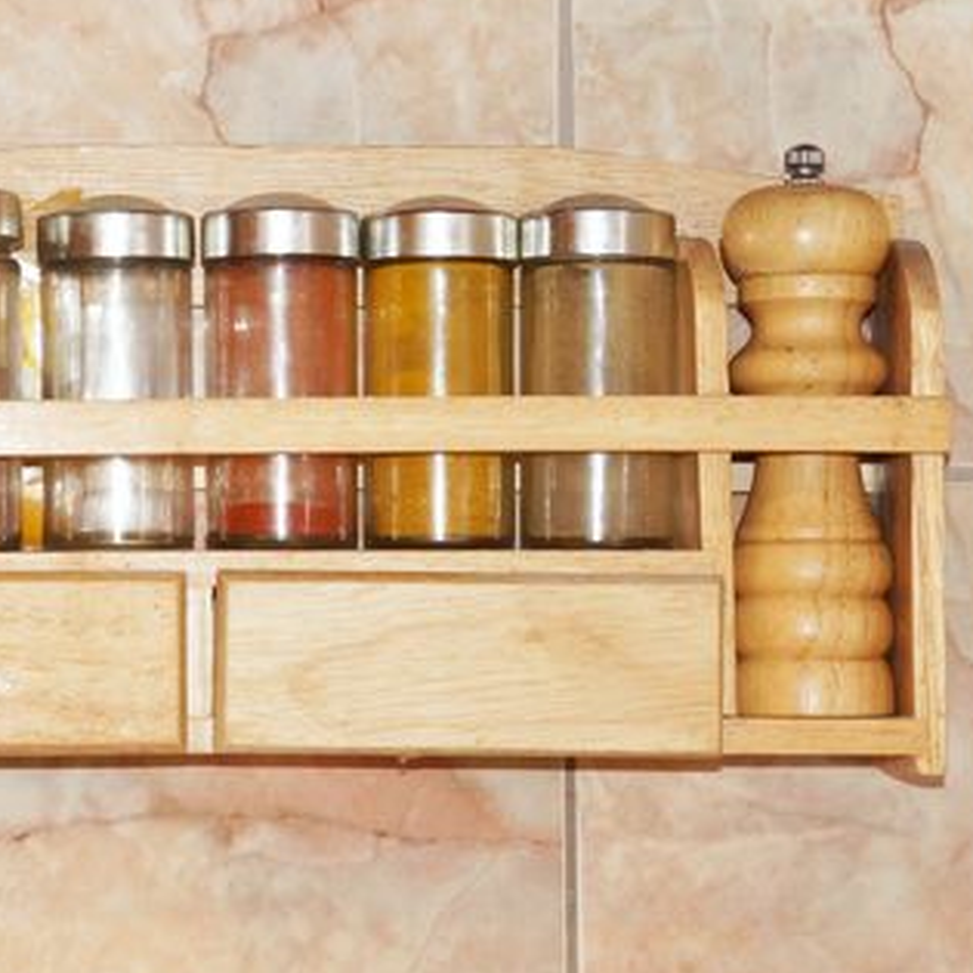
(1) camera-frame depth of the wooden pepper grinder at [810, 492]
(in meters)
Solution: 1.101 meters.
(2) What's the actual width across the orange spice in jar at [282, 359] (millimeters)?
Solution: 41 millimeters.
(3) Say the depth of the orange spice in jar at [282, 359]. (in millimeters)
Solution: 1106 millimeters.
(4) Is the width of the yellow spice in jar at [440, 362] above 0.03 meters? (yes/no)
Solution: Yes.
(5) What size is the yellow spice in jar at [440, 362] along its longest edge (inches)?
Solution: 3.2 inches.
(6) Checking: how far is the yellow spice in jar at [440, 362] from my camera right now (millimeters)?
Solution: 1102 millimeters.
